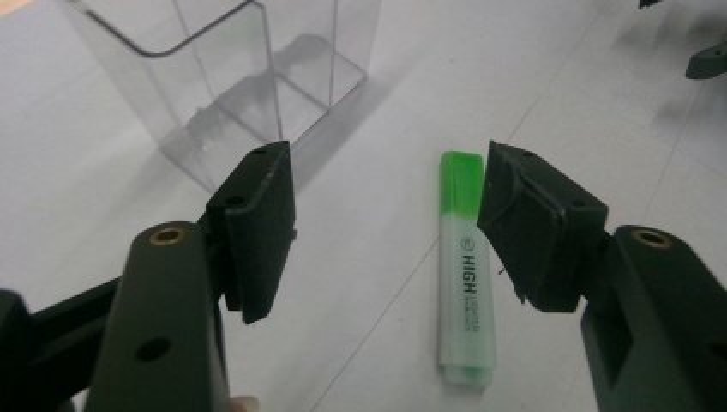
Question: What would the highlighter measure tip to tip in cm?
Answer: 11.9

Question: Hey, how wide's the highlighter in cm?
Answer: 2.4

